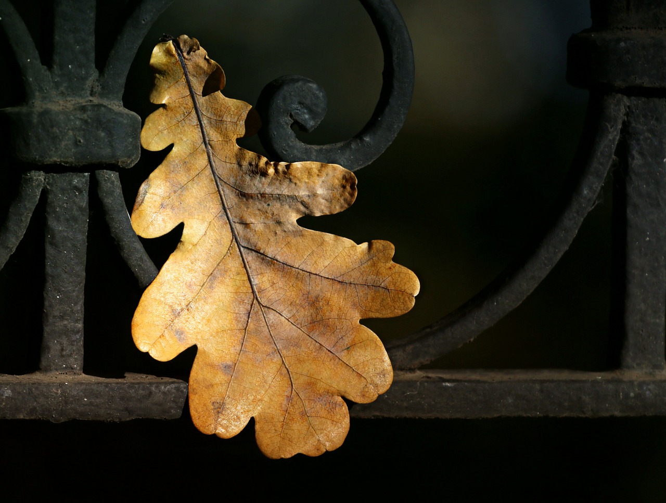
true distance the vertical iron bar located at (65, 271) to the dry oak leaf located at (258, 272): 5.2 centimeters
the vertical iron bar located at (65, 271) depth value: 25.7 centimeters
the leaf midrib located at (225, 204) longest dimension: 10.2 centimeters
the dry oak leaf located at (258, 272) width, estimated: 7.1 centimeters
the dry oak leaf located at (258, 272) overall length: 11.7 centimeters
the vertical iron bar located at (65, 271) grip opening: 1.0 centimeters
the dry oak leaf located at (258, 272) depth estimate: 25.8 centimeters
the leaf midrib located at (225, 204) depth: 26.0 centimeters
